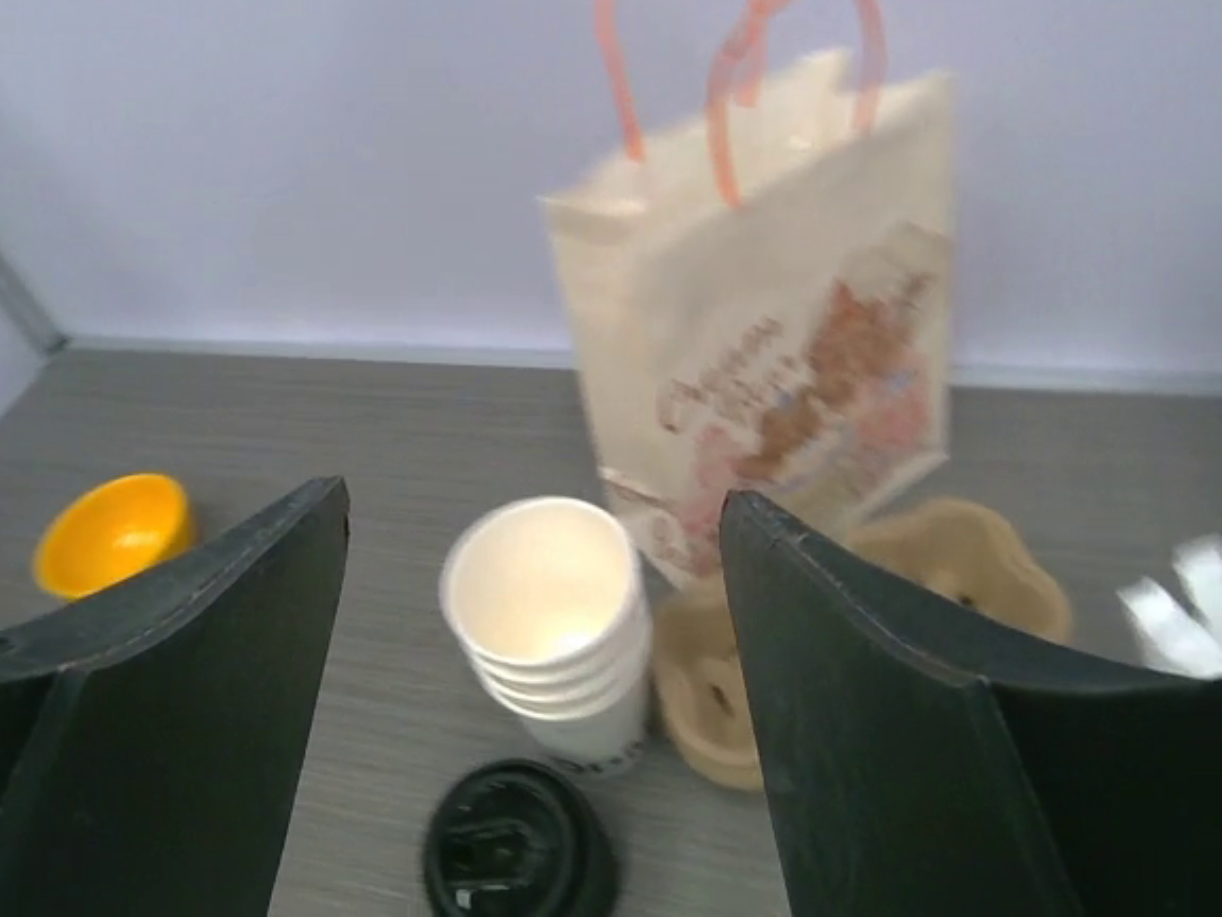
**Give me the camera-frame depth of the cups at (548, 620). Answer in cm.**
Around 42.2 cm

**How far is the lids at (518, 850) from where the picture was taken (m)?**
Around 0.389 m

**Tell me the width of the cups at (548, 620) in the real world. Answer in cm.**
Around 9.1 cm

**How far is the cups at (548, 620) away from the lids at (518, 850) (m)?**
Around 0.106 m

